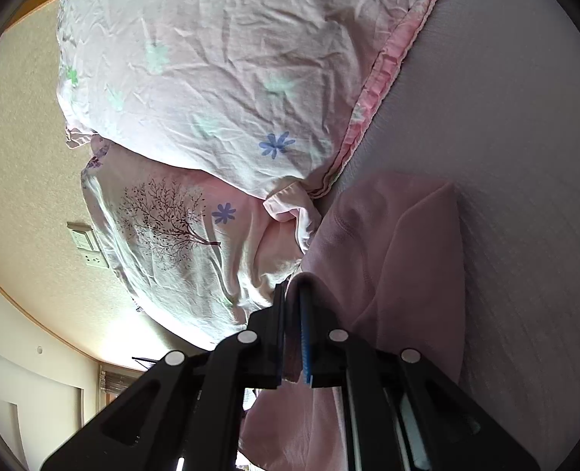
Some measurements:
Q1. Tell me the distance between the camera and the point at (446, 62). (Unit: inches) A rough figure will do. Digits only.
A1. 3

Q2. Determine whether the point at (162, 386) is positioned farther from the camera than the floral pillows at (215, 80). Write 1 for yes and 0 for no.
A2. 0

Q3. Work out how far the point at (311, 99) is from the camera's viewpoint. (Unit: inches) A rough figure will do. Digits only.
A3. 5

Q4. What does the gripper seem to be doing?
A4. picking up or folding cloth

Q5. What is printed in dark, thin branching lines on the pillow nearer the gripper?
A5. a bare tree

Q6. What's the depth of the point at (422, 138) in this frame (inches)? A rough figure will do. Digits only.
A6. 4

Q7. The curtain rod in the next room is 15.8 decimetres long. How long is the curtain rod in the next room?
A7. The curtain rod in the next room is 15.8 decimetres long.

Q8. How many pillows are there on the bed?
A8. There are two pillows.

